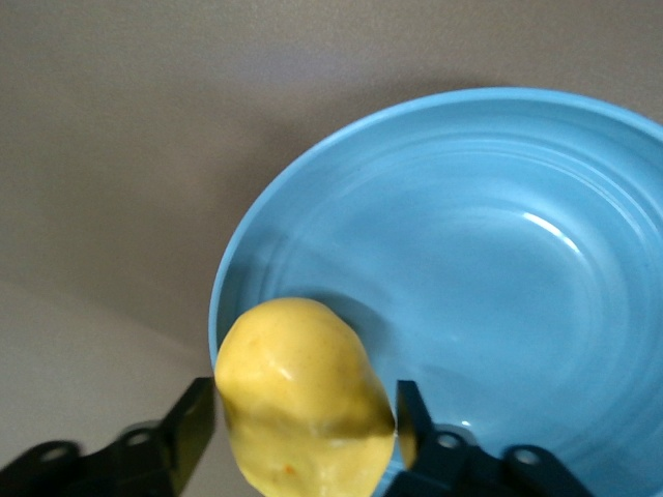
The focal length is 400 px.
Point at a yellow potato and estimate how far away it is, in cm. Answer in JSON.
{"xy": [309, 419], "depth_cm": 12.9}
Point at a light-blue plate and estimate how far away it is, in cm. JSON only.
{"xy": [478, 227], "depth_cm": 15.2}
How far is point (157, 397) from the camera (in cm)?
21.1
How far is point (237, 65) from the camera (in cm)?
14.7
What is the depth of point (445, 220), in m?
0.15
